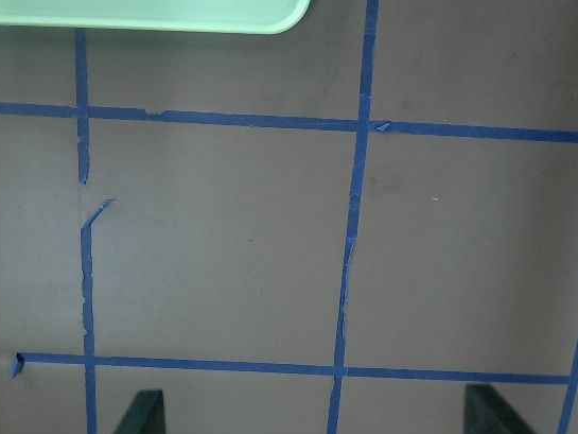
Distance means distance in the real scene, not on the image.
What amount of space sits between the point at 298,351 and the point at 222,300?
9.0 centimetres

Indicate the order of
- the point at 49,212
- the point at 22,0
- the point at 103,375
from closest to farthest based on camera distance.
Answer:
the point at 22,0 < the point at 49,212 < the point at 103,375

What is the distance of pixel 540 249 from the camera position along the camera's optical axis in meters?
0.47

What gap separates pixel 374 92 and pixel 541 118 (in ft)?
0.49

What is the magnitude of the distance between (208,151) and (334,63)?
0.433ft

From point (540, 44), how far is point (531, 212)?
147 millimetres

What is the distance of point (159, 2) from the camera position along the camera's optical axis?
0.40m

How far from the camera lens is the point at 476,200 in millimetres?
452

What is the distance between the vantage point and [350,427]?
500 mm

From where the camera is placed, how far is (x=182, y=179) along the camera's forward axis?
43.6 cm

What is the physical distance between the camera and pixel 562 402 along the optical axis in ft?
1.65

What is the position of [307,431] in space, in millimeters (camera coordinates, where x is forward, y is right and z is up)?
(500, 18, -218)

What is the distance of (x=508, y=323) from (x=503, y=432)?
39.7 cm

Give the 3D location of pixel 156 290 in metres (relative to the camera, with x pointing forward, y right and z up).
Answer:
(0.459, -0.125, -0.069)

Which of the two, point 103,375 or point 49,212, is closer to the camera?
point 49,212

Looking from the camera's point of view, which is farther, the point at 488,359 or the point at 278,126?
the point at 488,359

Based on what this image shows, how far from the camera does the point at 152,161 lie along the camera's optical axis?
43.2 centimetres

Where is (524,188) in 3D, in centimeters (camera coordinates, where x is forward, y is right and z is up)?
(45.1, 21.3, 2.6)

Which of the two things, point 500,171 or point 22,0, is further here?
point 500,171

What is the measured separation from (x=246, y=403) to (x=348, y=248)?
0.616ft

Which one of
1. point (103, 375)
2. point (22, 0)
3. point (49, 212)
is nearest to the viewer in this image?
point (22, 0)

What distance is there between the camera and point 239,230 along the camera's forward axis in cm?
44.9

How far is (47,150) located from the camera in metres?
0.43
